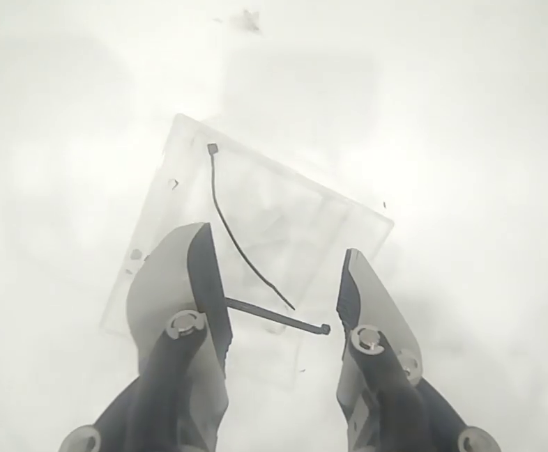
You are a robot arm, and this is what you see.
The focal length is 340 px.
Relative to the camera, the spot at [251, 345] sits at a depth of 19.4 centimetres.
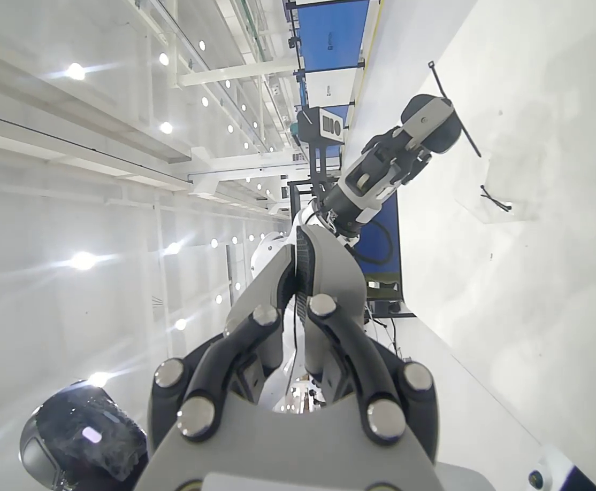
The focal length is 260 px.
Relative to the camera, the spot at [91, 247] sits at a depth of 304.7 centimetres.
